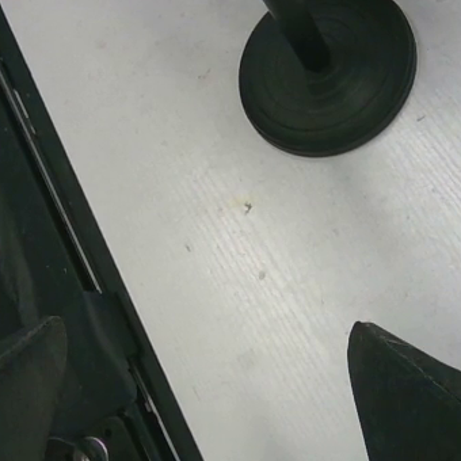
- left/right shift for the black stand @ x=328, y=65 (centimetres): 7.1 right
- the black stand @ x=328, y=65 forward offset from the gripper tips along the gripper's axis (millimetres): 219
